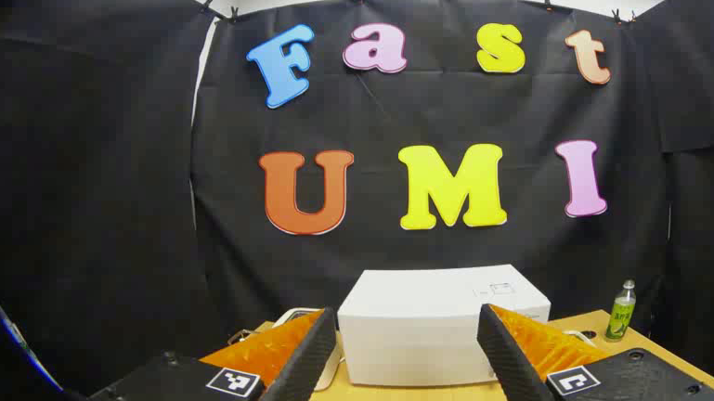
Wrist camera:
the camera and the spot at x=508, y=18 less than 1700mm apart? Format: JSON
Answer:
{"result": true}
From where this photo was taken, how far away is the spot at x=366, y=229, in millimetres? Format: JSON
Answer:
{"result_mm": 925}
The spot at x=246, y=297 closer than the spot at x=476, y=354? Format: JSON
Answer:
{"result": false}
